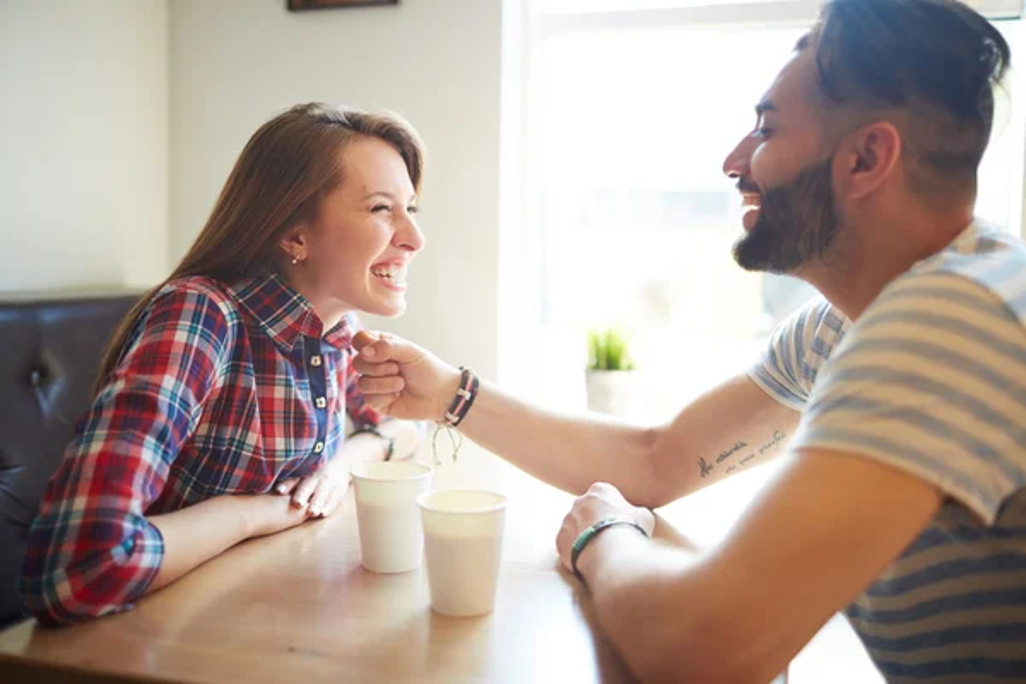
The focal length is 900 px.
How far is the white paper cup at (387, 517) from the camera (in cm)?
110.9
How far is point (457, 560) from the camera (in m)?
0.966
